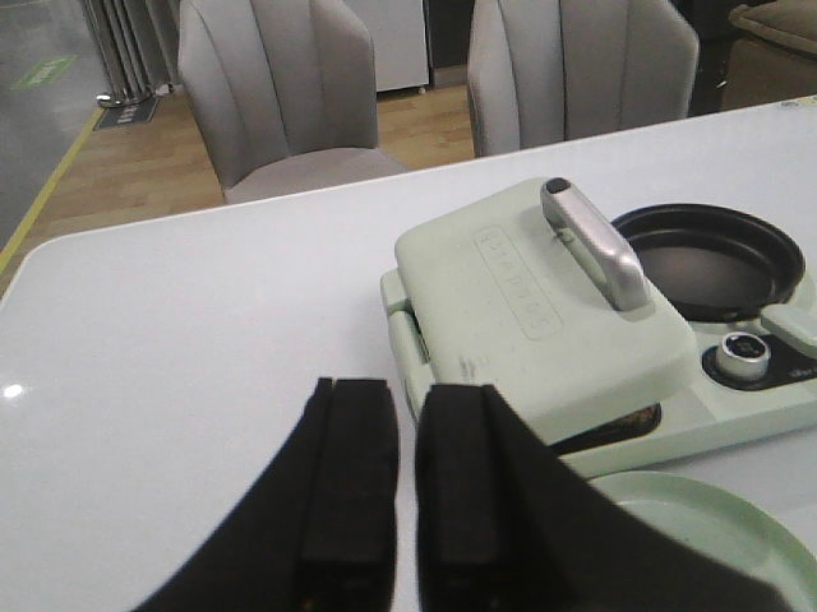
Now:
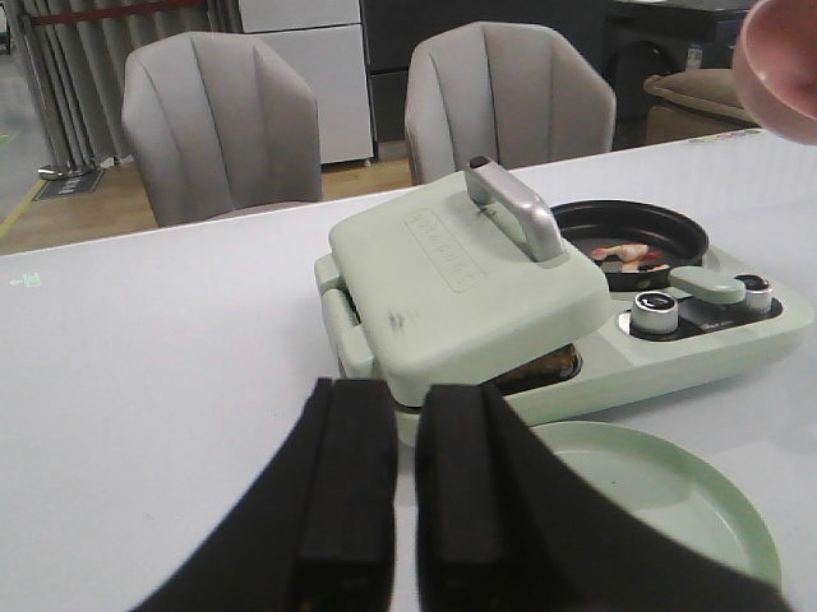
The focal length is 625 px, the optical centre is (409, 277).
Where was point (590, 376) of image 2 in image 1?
[671, 431]
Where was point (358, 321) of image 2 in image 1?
[427, 358]
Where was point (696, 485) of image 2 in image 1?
[774, 551]
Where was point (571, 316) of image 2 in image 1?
[655, 380]
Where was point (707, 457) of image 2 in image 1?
[787, 514]
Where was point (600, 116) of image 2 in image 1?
[680, 65]
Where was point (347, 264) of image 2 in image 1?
[414, 286]
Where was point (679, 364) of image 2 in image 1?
[766, 418]
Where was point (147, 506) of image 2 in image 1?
hidden
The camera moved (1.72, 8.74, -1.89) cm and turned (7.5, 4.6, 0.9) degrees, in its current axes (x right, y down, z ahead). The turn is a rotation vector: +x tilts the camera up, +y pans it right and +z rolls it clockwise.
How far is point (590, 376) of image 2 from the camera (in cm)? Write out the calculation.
Match in image 1: (671, 431)
Lens distortion: small
Corrected for the turn = (671, 431) rotated by (-7.5, -4.6, -0.9) degrees = (626, 511)
Parallax in y = 511 − 376 = 135 px
Pixels from centre = 511 − 277 = 234 px
Depth = (focal length × move down − pixels from centre × move ahead) / parallax = (625 × 8.74 − 234 × (-1.89)) / 135 = (5462.5 − (-442.26)) / 135 = 5904.76 / 135 = 43.7 cm
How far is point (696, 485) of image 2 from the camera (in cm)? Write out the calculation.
Match in image 1: (774, 551)
Lens distortion: small
Corrected for the turn = (774, 551) rotated by (-7.5, -4.6, -0.9) degrees = (736, 634)
Parallax in y = 634 − 485 = 149 px
Pixels from centre = 634 − 277 = 357 px
Depth = (focal length × move down − pixels from centre × move ahead) / parallax = (625 × 8.74 − 357 × (-1.89)) / 149 = (5462.5 − (-674.73)) / 149 = 6137.23 / 149 = 41.2 cm
